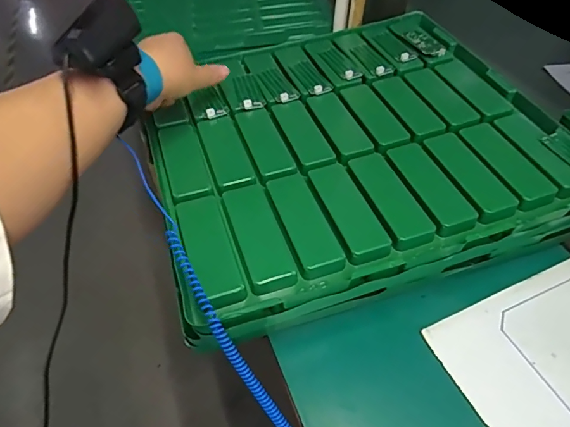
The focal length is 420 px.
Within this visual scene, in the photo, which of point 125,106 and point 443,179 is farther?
point 443,179

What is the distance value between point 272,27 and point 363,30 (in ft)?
0.691

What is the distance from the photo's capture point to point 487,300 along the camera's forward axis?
364 millimetres

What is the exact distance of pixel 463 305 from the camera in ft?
1.182

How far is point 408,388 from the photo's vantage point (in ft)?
1.061

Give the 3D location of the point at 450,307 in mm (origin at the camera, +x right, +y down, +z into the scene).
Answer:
(146, 83, 360)

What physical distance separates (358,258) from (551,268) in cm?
19.6

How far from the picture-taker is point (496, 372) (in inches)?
12.65

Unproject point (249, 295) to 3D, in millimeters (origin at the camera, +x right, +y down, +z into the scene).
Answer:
(-27, 64, 326)

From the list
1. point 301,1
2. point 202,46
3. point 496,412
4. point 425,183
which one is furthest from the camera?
point 301,1

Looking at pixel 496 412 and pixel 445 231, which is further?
pixel 445 231

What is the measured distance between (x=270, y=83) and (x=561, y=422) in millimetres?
432

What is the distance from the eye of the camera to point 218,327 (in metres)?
0.293

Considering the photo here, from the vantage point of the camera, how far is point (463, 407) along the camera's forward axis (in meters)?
0.303

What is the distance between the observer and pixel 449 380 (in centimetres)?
31.8

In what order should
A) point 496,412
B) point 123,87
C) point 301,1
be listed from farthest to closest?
point 301,1 → point 123,87 → point 496,412

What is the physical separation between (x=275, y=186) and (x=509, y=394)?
259mm

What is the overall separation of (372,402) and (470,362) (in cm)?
8.6

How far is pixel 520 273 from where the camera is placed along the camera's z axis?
381mm

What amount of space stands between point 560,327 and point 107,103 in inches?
16.12

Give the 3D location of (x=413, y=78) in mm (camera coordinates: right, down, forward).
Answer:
(154, -160, 504)

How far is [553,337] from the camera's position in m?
0.337

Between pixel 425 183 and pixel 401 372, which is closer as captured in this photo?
pixel 401 372
